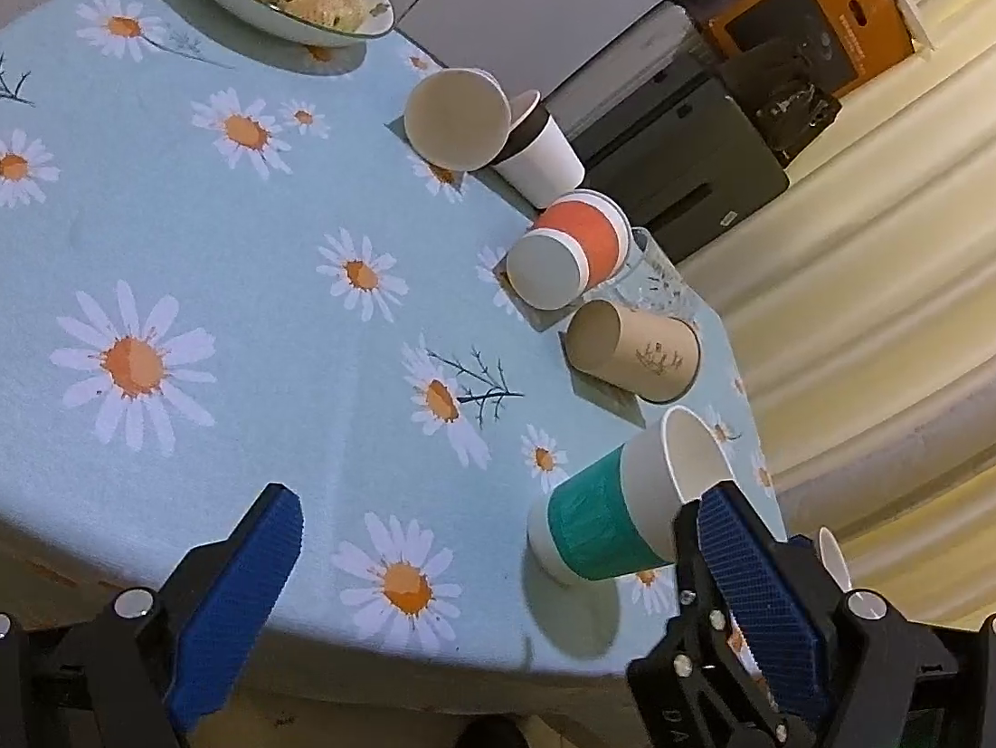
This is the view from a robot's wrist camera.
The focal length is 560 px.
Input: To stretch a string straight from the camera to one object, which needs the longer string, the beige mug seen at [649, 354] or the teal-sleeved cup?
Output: the beige mug
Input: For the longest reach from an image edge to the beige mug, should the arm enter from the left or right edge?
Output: left
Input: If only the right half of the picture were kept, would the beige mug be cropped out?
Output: no
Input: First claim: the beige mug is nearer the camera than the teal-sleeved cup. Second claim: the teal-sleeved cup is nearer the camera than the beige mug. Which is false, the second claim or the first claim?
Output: the first claim
